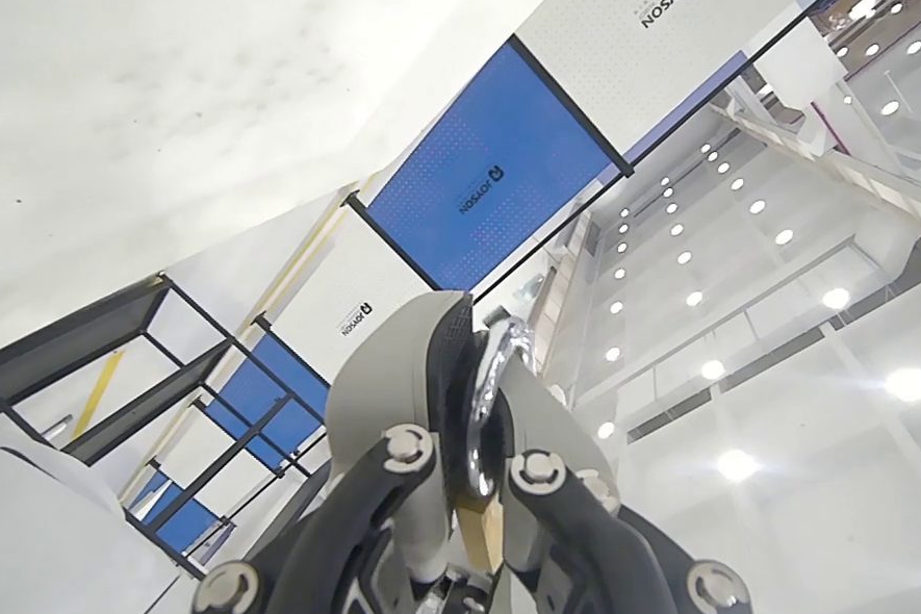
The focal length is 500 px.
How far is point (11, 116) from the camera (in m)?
0.132
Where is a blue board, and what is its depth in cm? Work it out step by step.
Location: (508, 152)
Edge pixels: (402, 245), (562, 101)
Size in the image = √((562 − 402)² + (245 − 101)²) = 215 px
True size ≈ 146.8 cm
Depth = focal length × true size ÷ size in the image = 500 × 146.8 ÷ 215 = 341.4 cm
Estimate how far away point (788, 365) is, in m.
9.185
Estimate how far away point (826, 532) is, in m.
7.564
